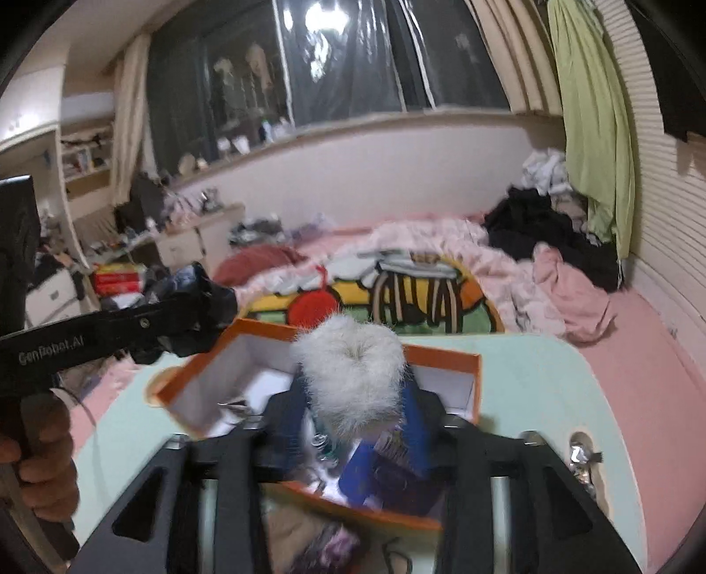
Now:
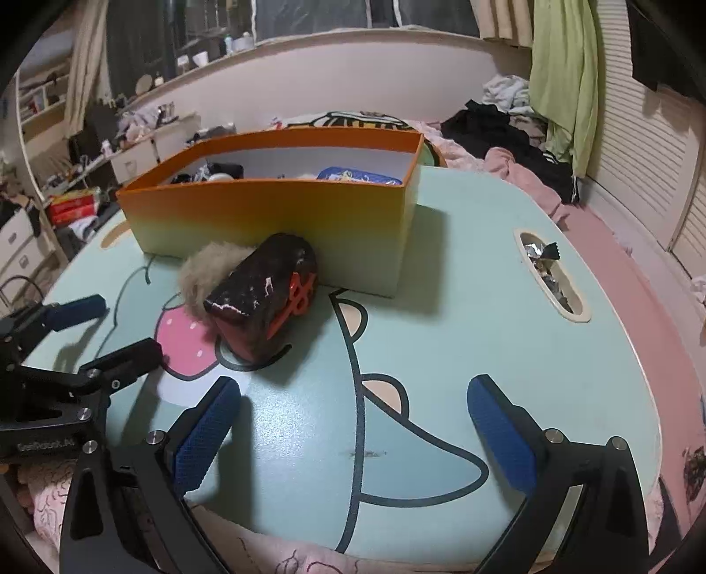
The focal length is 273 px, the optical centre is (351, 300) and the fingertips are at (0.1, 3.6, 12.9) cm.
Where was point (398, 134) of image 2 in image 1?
[461, 353]
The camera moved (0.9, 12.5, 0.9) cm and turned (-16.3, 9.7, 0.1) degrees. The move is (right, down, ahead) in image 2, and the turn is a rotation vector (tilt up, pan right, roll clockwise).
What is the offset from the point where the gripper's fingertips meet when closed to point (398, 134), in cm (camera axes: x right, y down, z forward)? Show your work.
In image 1: (461, 353)
Lens distortion: too large to triangulate
Estimated depth ≈ 19.6 cm
Right of the camera ≈ 3.9 cm
Down from the camera ≈ -13.9 cm
Offset = (right, down, depth) - fingertips = (3.9, -13.9, 19.6) - (0.1, 3.6, 12.9) = (3.8, -17.5, 6.7) cm
Would the fingertips close on that exact spot? no
